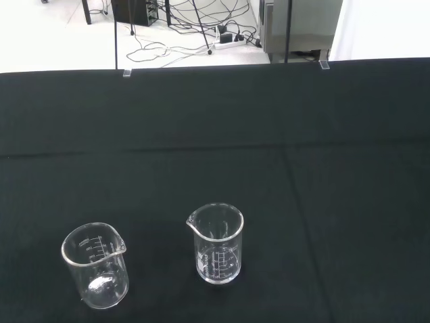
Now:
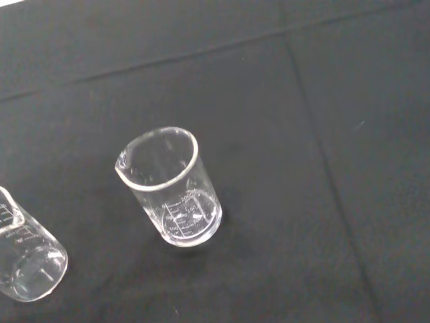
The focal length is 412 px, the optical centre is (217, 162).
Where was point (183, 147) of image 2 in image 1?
[229, 217]
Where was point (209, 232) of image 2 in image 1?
[232, 277]
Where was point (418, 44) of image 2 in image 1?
[371, 173]
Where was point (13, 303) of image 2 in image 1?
[88, 309]
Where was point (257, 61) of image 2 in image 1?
[263, 163]
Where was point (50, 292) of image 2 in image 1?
[115, 304]
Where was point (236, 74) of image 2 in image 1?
[248, 169]
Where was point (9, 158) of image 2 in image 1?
[74, 201]
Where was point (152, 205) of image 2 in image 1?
[208, 251]
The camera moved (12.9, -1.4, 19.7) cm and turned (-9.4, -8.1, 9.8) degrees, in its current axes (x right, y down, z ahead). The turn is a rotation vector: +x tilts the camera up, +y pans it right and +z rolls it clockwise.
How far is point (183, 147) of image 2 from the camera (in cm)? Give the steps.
Match in image 1: (229, 217)
Lens distortion: small
Without the rotation = (229, 217) rotated by (9.4, 8.1, -9.8) degrees = (291, 142)
Disparity in x = 291 - 183 = 108 px
Pixels from centre = 291 - 217 = 74 px
Depth = (focal length · move right - pixels from centre · move ahead) / disparity = (412 · 12.9 - 74 · 19.7) / 108 = (5314.8 - 1457.8) / 108 = 3857 / 108 = 35.7 cm
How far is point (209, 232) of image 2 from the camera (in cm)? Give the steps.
Match in image 1: (232, 277)
Lens distortion: small
Without the rotation = (232, 277) rotated by (9.4, 8.1, -9.8) degrees = (303, 199)
Disparity in x = 303 - 209 = 94 px
Pixels from centre = 303 - 217 = 86 px
Depth = (focal length · move right - pixels from centre · move ahead) / disparity = (412 · 12.9 - 86 · 19.7) / 94 = (5314.8 - 1694.2) / 94 = 3620.6 / 94 = 38.5 cm
